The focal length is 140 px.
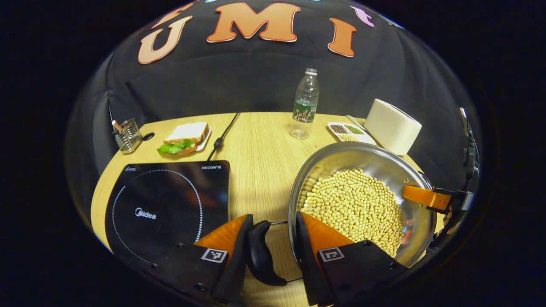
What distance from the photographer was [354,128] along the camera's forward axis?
0.455 metres

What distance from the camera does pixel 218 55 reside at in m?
0.374

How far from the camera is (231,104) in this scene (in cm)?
55.2

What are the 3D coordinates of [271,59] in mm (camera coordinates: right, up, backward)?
(-4, 397, -406)

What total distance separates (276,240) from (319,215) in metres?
0.077

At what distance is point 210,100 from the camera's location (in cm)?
52.4

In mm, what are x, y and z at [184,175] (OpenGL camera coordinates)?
(-153, -43, -202)

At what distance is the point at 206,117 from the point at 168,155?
0.264 metres

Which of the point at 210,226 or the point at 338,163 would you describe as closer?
the point at 210,226

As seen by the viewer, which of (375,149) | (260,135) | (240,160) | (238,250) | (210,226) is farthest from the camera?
(260,135)

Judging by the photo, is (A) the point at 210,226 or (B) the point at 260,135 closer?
(A) the point at 210,226

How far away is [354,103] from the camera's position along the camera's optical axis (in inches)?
22.45

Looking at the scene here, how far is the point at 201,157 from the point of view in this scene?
0.297 m

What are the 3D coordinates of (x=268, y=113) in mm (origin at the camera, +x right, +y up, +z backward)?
(-16, 181, -536)

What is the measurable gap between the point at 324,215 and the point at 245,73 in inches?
21.76

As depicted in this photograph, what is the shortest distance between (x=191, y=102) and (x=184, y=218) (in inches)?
22.69

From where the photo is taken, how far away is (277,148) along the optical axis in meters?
0.349

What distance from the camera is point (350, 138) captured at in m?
0.381

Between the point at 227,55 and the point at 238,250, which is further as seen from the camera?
the point at 227,55

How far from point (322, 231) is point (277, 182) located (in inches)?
6.73

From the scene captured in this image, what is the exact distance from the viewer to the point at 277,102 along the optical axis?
0.562 m

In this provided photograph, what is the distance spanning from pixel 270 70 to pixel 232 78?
5.94 inches

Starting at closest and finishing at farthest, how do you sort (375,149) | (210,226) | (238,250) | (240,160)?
(238,250), (210,226), (375,149), (240,160)
